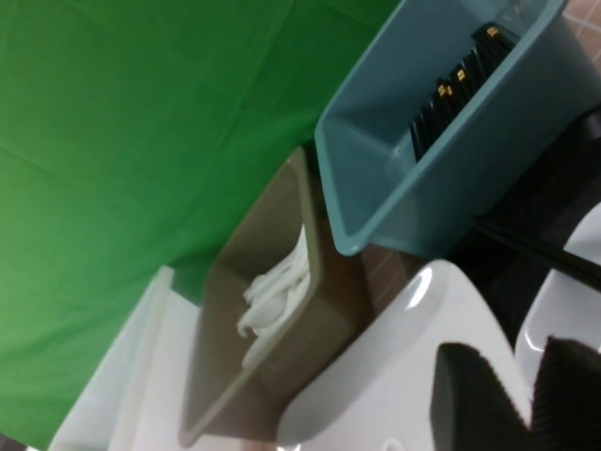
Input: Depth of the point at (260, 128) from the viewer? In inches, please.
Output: It's 25.9 inches away.
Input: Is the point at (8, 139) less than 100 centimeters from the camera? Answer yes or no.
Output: yes
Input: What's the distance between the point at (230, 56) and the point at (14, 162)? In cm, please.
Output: Roughly 28.3 centimeters in a straight line.
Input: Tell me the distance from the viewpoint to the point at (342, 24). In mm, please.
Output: Its depth is about 602 millimeters.
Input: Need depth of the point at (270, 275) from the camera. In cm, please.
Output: The camera is 70.5 centimeters from the point at (270, 275).
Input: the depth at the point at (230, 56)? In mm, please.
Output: Estimated at 614 millimeters.
